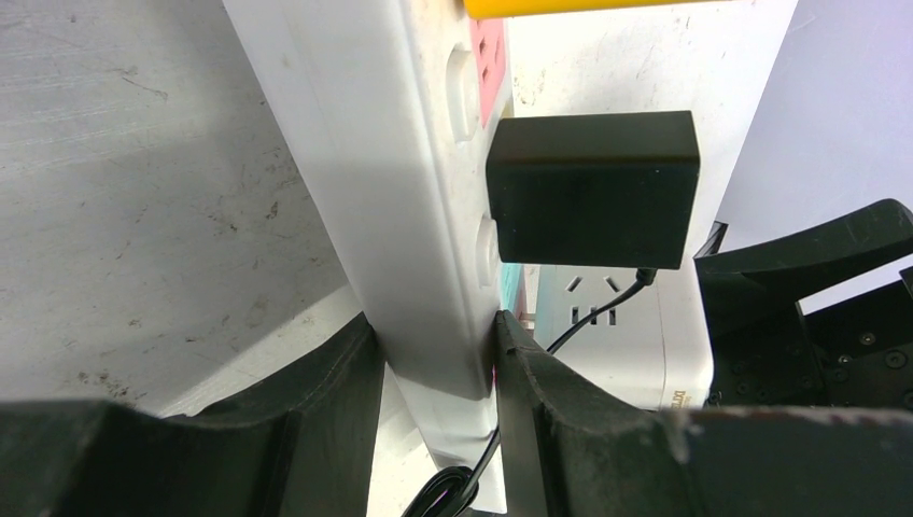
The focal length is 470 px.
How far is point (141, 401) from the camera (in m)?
0.12
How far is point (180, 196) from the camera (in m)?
0.11
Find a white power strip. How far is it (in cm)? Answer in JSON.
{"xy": [638, 352], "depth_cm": 15.1}
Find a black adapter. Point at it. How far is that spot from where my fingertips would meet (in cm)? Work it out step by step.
Where the fingertips would meet: at (437, 317), depth: about 14.9 cm
Black adapter: at (591, 175), depth: about 11.1 cm
Ahead = object depth - fingertip depth = 11.1 - 14.9 = -3.8 cm
Right of the fingertips: about 3.8 cm
Down from the fingertips: about -3.8 cm
Distance = sqrt(ahead^2 + right^2 + down^2) = sqrt((-3.8)^2 + 3.8^2 + (-3.8)^2) = 6.6 cm
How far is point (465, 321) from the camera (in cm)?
11.4
